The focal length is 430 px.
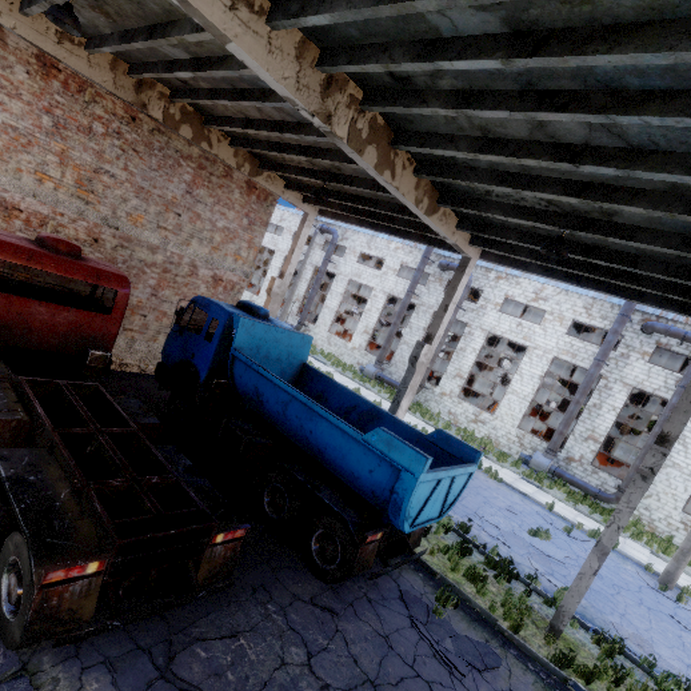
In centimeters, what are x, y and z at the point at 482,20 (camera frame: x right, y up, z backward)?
(144, 344, -481)

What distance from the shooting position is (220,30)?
547cm

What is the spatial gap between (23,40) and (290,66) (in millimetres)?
7922

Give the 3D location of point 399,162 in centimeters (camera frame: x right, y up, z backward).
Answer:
(106, 363, -878)

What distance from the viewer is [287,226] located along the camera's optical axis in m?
44.3

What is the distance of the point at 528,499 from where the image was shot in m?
19.7

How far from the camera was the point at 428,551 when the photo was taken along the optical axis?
10992mm

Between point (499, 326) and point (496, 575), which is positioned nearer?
point (496, 575)

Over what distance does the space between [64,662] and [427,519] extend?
6.21m

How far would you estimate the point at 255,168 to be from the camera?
14331 mm

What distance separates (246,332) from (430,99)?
6.49m

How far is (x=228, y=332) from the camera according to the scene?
36.1 feet

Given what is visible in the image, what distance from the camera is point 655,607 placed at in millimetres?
13708

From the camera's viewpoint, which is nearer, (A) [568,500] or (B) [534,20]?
(B) [534,20]

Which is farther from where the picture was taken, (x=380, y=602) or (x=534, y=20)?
(x=380, y=602)

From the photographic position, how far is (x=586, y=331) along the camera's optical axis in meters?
40.8

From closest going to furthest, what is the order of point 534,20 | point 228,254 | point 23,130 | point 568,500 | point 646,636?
point 534,20, point 23,130, point 646,636, point 228,254, point 568,500

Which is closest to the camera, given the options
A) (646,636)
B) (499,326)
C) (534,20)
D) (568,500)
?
(534,20)

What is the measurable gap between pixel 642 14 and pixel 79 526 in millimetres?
7737

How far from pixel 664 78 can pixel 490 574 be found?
11.0m

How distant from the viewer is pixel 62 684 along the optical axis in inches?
175

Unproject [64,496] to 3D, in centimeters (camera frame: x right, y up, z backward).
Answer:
(-364, -196, -525)

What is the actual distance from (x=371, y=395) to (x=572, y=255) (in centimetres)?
1968
